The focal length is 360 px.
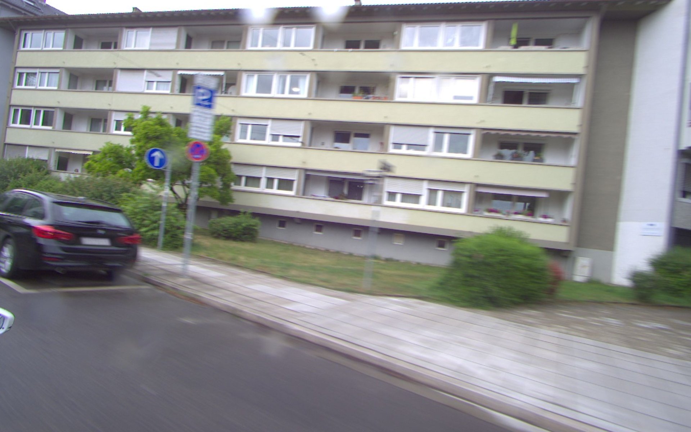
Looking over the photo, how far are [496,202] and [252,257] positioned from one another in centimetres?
1407

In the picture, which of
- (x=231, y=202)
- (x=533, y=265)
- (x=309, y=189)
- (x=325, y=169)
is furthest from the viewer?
(x=309, y=189)

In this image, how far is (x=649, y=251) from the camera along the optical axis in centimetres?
1579

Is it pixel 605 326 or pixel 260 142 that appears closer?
pixel 605 326

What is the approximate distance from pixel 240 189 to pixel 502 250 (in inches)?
659

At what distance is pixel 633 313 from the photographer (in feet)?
31.5

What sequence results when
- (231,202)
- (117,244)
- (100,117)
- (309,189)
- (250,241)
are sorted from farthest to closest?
(100,117) → (309,189) → (231,202) → (250,241) → (117,244)

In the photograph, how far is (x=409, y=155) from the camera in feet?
62.4

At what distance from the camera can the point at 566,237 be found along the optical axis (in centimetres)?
1706

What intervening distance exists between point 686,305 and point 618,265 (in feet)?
18.4

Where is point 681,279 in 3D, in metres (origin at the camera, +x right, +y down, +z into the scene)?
(12.46, 1.93, 13.23)

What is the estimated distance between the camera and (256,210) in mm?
20982

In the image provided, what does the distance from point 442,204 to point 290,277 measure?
1215 centimetres

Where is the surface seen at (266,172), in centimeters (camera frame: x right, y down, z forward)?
(-481, -302, 2109)

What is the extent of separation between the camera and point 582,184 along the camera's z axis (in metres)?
17.0

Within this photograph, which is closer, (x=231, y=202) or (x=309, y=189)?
(x=231, y=202)

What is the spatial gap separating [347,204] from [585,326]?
1380cm

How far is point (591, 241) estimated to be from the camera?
57.3 ft

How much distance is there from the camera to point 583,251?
17531mm

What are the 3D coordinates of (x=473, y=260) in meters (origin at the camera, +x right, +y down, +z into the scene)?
(2.98, 0.79, 8.40)

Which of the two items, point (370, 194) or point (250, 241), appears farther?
point (370, 194)

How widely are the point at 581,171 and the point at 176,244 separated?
58.3 ft

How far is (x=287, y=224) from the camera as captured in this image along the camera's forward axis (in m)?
21.3
